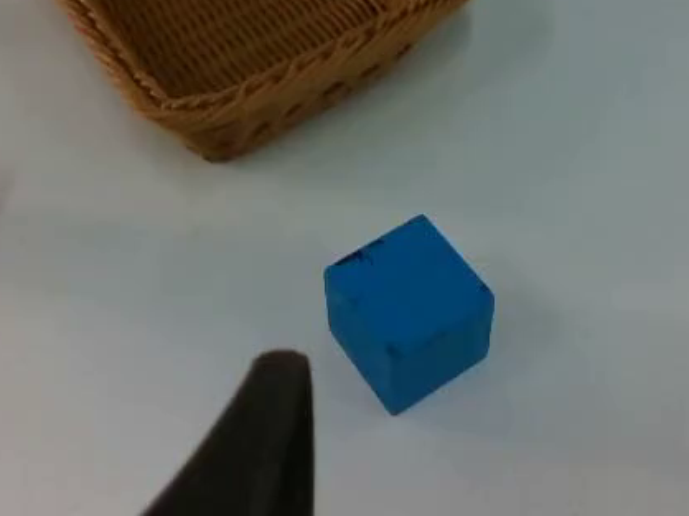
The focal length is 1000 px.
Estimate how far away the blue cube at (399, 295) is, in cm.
42.5
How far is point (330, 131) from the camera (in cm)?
51.6
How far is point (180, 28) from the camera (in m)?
0.549
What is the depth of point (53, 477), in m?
0.406
